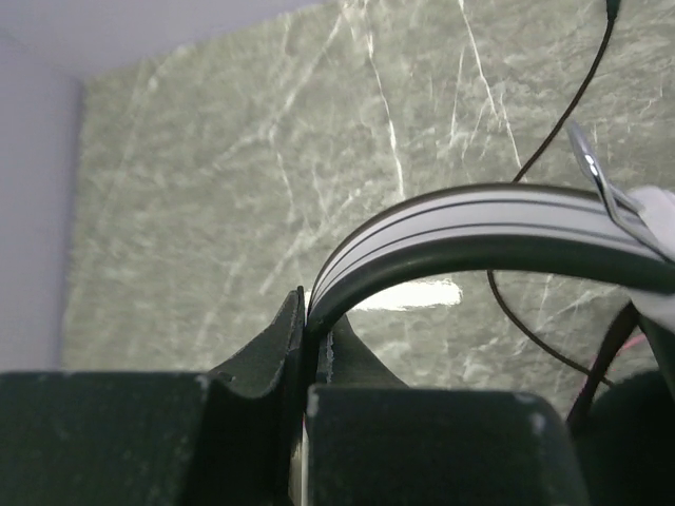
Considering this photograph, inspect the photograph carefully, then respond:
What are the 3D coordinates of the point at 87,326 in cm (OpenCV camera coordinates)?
(-33.0, 9.4, 54.2)

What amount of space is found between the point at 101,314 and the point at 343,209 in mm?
354

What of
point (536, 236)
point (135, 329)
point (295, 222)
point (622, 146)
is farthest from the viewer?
point (135, 329)

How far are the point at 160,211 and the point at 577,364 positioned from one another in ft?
1.588

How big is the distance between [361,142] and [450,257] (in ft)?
1.213

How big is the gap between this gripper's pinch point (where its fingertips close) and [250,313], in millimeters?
321

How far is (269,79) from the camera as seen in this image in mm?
493

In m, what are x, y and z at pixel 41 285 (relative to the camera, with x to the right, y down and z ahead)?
(-0.394, 0.039, 0.546)

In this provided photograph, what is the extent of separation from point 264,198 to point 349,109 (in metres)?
0.137

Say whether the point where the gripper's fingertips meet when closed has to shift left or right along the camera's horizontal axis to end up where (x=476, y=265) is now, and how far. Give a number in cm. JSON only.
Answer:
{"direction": "right", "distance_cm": 3.5}

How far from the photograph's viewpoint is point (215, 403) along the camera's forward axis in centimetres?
3.8

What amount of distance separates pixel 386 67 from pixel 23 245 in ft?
1.655

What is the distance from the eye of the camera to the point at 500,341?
14.15 inches

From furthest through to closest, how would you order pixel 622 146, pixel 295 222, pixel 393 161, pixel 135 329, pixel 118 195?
pixel 118 195
pixel 135 329
pixel 295 222
pixel 393 161
pixel 622 146

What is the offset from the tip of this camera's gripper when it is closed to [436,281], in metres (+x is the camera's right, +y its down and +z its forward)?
(0.100, 0.007, 0.238)

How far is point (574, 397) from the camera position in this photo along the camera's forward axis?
1.091 ft

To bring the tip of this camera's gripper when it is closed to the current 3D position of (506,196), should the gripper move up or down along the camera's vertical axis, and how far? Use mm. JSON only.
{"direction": "up", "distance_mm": 31}

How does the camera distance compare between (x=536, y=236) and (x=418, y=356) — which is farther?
(x=418, y=356)

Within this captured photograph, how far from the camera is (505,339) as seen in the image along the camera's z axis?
1.174 feet

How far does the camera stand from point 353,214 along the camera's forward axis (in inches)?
16.82

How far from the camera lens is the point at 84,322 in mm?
545

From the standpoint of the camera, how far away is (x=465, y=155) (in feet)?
1.294

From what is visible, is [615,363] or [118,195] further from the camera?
[118,195]

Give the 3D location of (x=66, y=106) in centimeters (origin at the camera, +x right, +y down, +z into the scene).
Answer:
(-39.9, -22.0, 60.5)

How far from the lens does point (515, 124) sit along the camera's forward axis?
382mm

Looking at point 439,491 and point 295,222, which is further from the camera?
point 295,222

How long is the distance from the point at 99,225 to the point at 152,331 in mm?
178
